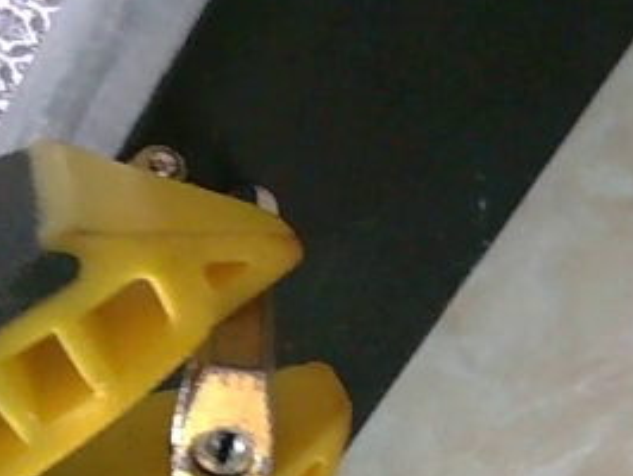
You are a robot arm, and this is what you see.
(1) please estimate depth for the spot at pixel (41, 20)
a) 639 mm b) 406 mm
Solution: a)
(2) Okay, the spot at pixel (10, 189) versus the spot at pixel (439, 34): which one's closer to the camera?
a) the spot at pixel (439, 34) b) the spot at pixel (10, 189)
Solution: b)
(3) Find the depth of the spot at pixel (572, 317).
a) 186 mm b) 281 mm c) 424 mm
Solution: a)
